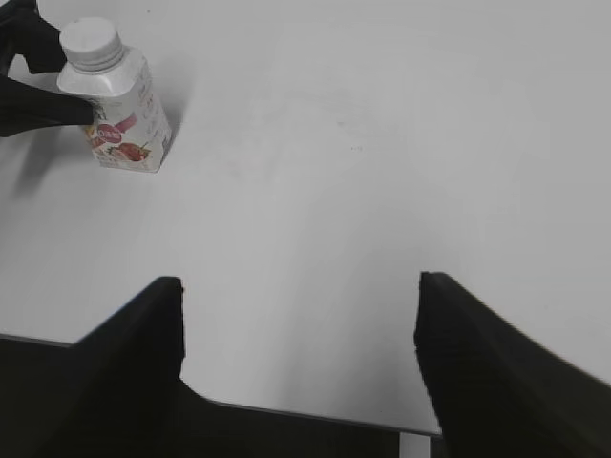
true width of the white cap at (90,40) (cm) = 3.8
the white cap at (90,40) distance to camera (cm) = 33.3
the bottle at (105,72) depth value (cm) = 34.3
